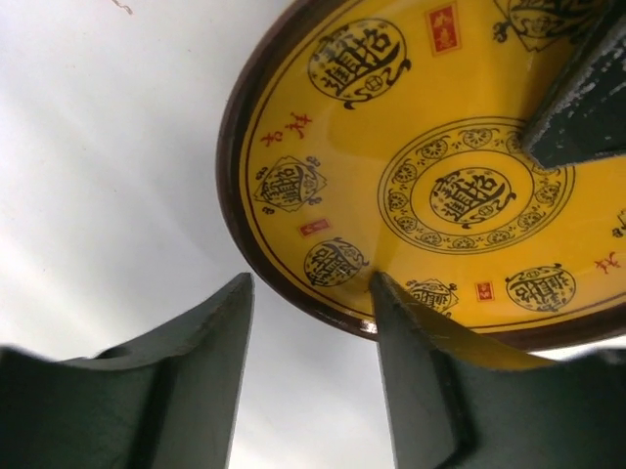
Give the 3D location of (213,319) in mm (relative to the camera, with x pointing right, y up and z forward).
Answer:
(-28, -22, 97)

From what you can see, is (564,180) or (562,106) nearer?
(562,106)

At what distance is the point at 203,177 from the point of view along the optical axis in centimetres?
15.8

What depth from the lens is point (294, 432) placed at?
19.8cm

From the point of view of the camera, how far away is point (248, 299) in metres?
0.14

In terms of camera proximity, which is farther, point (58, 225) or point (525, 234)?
point (58, 225)

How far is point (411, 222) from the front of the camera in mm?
129

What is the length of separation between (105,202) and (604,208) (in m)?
0.19

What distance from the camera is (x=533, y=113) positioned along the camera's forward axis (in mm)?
103

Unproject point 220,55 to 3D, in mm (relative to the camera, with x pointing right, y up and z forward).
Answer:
(-38, 67, 142)

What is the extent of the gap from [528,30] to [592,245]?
0.07m

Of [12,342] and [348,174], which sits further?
[12,342]

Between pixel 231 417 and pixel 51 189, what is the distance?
0.14 m

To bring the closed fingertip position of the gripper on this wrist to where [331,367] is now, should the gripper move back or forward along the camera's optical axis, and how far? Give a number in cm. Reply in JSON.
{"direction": "forward", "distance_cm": 3.1}

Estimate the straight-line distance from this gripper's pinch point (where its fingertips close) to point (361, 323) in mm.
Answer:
25

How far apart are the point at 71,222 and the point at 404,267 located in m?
0.15

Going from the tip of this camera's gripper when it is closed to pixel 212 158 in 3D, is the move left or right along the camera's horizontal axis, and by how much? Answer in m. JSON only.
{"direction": "left", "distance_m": 0.042}

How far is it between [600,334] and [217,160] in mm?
147

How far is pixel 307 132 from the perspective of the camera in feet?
0.38

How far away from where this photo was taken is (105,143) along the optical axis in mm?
159

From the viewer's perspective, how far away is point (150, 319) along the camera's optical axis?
186mm

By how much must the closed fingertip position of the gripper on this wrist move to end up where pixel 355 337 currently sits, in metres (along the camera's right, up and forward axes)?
(0.017, -0.029, 0.024)

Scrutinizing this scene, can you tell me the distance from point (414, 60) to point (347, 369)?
0.14 metres

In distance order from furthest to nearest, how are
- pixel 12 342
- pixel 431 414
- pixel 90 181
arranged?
pixel 12 342
pixel 90 181
pixel 431 414

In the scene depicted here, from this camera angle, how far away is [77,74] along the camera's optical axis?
0.15 m

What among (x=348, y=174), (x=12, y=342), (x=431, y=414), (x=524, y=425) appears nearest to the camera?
(x=524, y=425)

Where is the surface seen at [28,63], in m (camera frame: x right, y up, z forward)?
(-0.119, 0.069, 0.153)
